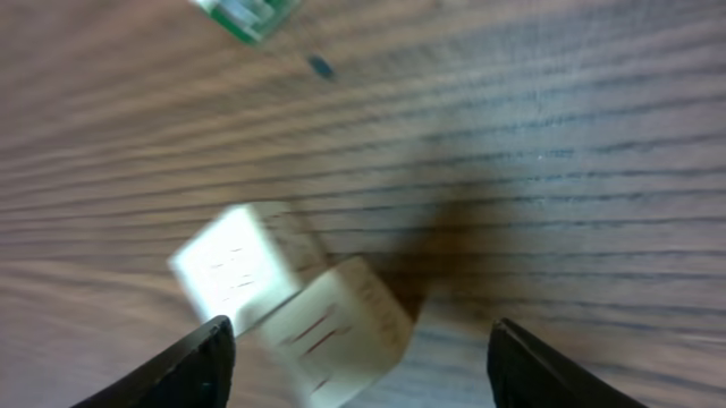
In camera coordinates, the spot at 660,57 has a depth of 105 mm.
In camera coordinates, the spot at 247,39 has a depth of 136 mm.
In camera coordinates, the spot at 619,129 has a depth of 108 mm.
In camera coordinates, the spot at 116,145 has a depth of 161 mm.
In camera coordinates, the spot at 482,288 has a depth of 118 mm.
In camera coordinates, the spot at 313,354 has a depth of 101 mm.
